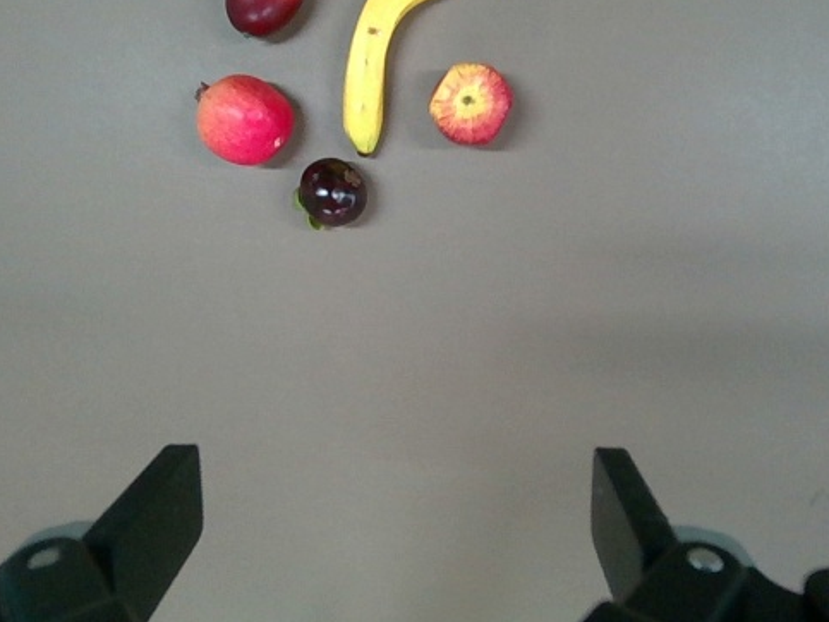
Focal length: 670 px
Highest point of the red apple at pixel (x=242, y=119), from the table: 6.7 centimetres
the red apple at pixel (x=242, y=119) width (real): 7.9 centimetres
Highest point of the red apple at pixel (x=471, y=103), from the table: 6.5 centimetres
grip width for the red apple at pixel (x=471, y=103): 6.2 centimetres
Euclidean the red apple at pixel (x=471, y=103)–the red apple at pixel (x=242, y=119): 19.0 centimetres
